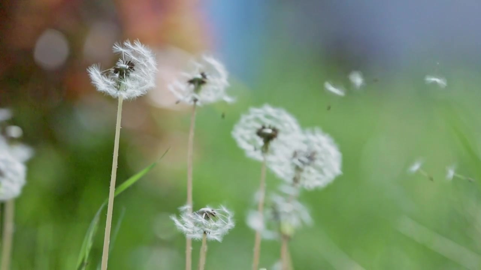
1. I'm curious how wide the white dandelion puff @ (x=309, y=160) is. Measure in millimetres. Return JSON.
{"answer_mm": 47}
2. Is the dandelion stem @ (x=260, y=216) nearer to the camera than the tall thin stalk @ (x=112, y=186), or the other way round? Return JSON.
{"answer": "tall thin stalk"}
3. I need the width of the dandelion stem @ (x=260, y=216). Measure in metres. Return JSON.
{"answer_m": 0.003}
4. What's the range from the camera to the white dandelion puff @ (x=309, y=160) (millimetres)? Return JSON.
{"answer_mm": 402}
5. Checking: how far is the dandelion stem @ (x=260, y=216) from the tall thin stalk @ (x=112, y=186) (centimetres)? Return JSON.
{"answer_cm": 11.3}
